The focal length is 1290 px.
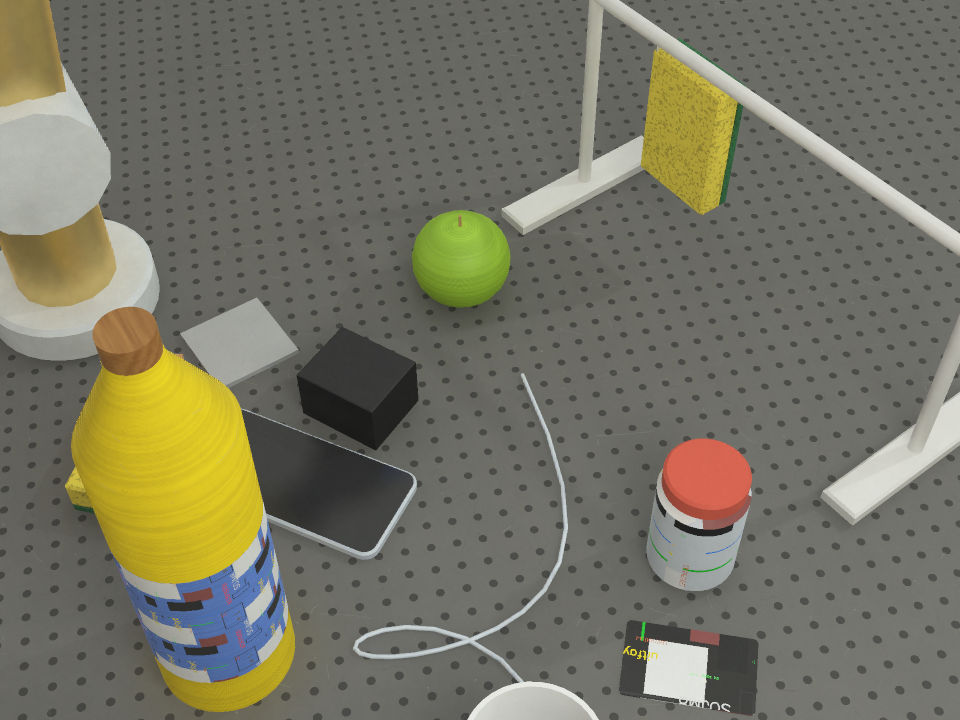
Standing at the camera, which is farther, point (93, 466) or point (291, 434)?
point (291, 434)

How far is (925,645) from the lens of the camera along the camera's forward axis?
0.84 m

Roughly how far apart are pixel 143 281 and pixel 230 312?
0.07m

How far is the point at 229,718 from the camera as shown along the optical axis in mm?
813

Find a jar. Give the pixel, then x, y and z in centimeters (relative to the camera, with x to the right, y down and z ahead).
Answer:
(699, 514), at (13.6, 9.6, 80.0)

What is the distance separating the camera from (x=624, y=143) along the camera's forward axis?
3.854 feet

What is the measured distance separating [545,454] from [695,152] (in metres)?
0.26

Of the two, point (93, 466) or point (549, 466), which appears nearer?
point (93, 466)

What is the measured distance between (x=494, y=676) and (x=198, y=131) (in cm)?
61.2

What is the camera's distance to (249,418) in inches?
37.78

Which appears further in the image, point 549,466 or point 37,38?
point 549,466

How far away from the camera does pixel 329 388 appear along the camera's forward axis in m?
0.93

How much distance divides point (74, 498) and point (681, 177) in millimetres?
511

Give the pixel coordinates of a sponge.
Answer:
(689,132)

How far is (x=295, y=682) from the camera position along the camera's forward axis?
829 millimetres

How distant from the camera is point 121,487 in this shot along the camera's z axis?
0.64 meters

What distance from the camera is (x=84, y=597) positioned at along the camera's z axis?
871 millimetres

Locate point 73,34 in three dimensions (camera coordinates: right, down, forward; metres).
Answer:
(-0.407, -0.326, 1.292)

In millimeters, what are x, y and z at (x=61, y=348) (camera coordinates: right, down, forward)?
(-322, -9, 994)
